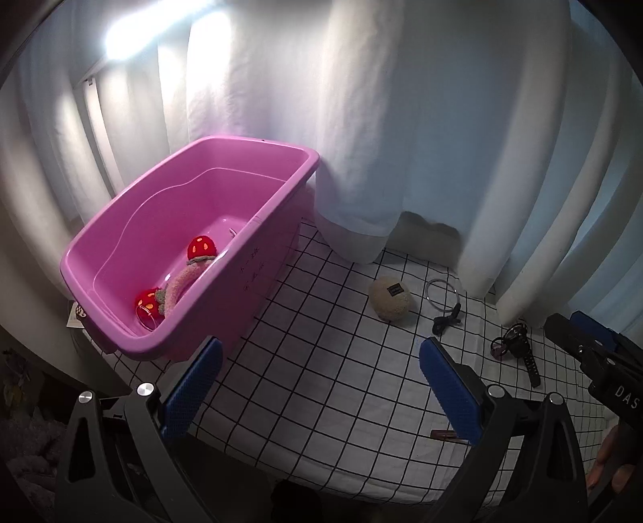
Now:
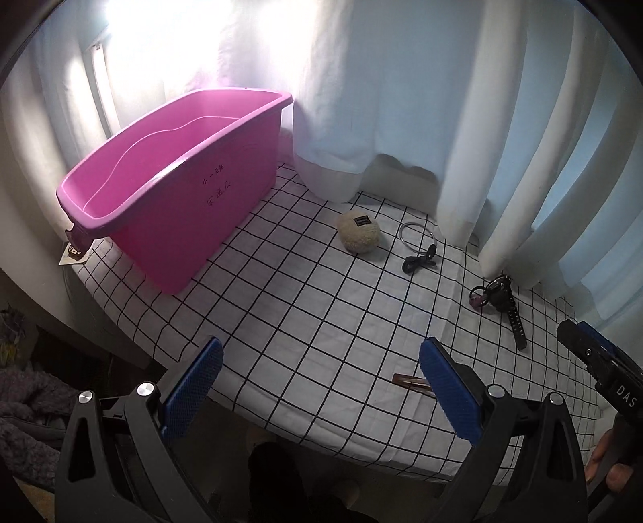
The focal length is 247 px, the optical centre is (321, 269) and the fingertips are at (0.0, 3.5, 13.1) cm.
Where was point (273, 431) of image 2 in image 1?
[329, 493]
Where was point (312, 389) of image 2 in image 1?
[363, 455]
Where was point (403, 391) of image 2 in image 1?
[439, 443]
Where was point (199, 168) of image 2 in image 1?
[237, 258]
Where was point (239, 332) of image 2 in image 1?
[287, 412]
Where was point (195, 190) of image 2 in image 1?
[232, 280]
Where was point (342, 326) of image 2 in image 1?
[384, 395]
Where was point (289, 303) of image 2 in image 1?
[332, 379]
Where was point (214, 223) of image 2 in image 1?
[248, 304]
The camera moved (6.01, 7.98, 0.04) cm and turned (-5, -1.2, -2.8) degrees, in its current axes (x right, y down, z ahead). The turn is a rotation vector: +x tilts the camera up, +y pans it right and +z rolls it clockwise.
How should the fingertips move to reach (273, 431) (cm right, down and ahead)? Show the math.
Same point in image 1: (329, 493)
Lens distortion: too large to triangulate
Depth: about 25.5 cm
Right of the camera: about -6.0 cm
Down from the camera: about 20.2 cm
Offset = (right, down, depth) - fingertips = (-6.0, 20.2, 25.5) - (0.0, 3.5, 13.1) = (-6.0, 16.7, 12.4) cm
Would the fingertips close on that exact spot? no
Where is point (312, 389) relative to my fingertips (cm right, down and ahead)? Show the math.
Same point in image 1: (363, 455)
Lens distortion: too large to triangulate
Depth: about 27.4 cm
Right of the camera: about -1.1 cm
Down from the camera: about 14.6 cm
Offset = (right, down, depth) - fingertips = (-1.1, 14.6, 27.4) - (0.0, 3.5, 13.1) = (-1.1, 11.1, 14.3) cm
Would the fingertips close on that exact spot? no
